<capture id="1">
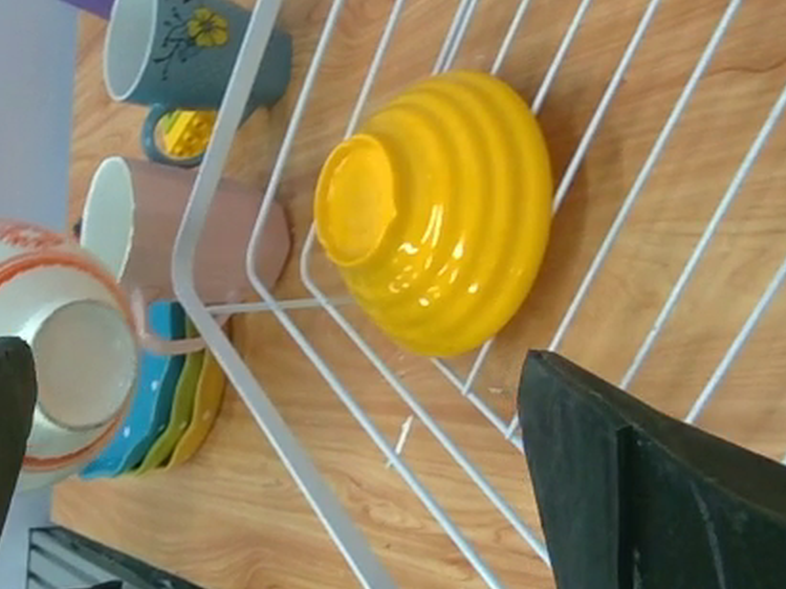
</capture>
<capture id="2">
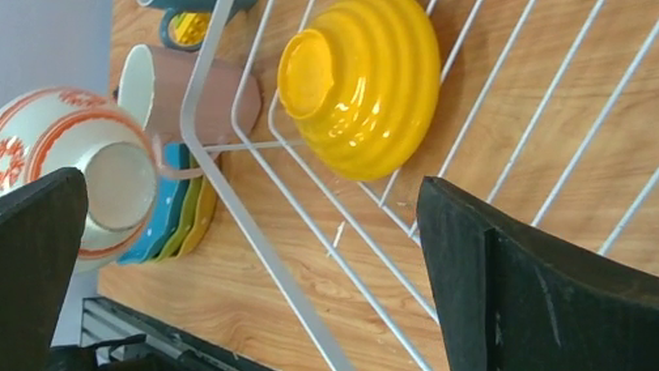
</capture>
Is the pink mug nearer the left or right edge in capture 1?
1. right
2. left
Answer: 2
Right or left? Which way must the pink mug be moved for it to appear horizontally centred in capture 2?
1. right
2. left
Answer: 1
